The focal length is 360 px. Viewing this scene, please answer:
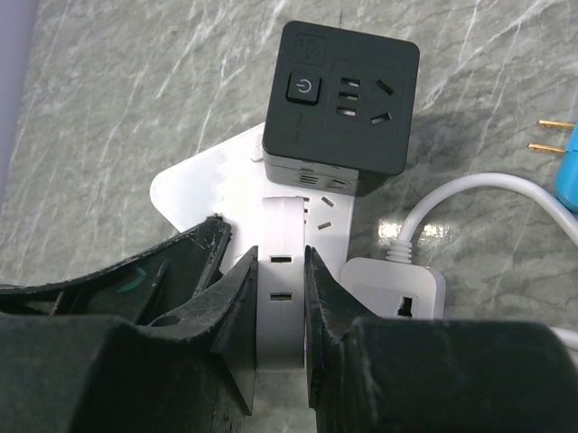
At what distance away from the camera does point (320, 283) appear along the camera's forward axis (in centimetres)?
10.4

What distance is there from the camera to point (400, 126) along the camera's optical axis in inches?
5.64

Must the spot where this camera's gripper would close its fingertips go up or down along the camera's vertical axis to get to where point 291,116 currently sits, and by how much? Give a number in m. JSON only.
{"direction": "up", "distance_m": 0.059}

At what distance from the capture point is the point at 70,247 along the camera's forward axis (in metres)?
0.385

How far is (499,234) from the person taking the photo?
18.3 centimetres

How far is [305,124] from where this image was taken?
0.479 feet

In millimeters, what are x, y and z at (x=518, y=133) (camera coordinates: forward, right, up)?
(186, 118, 43)

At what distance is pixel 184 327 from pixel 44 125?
51.9 cm

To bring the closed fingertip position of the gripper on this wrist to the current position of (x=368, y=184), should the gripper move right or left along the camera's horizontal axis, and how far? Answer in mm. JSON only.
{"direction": "right", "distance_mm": 39}

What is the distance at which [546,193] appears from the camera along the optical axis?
174 millimetres

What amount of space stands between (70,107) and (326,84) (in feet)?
1.371

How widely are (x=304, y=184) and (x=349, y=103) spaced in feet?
0.180

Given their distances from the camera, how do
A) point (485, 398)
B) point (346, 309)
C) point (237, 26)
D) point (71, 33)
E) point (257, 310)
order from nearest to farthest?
point (485, 398) → point (346, 309) → point (257, 310) → point (237, 26) → point (71, 33)

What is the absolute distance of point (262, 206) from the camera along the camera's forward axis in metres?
0.131

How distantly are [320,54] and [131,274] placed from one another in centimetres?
14.4

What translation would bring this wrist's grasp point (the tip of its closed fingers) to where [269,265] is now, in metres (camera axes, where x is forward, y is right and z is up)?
(-0.026, -0.004, 0.001)

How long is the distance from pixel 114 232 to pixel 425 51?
0.314 meters

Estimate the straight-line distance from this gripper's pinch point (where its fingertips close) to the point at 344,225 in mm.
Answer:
76

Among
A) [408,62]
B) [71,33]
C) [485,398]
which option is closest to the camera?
[485,398]

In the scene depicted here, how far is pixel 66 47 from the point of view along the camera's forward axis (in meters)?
0.469

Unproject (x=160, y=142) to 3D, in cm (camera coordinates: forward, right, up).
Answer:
(33.6, -12.8, 6.8)

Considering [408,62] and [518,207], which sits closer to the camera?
[408,62]

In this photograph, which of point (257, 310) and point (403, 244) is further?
point (403, 244)

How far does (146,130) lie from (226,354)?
319mm

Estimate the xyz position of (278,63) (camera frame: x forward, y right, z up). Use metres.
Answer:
(0.147, -0.007, 0.063)

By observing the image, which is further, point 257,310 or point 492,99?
point 492,99

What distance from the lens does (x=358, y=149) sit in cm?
14.4
